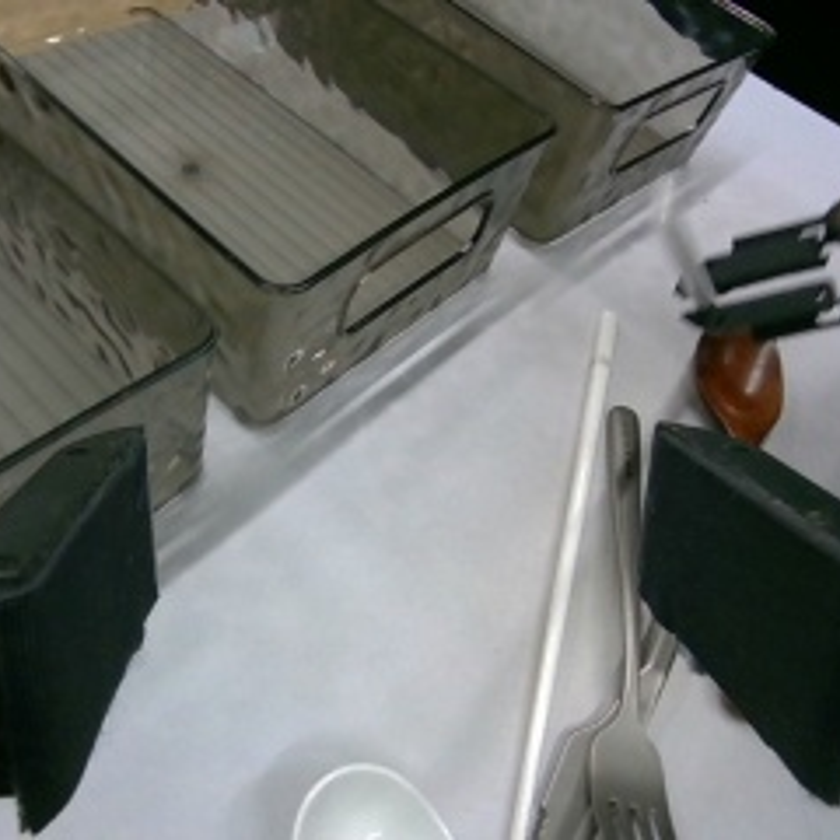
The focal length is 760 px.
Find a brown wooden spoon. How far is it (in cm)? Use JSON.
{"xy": [740, 362], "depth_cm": 32.2}
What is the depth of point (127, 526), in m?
0.089
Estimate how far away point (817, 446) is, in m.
0.328
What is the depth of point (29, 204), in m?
0.255
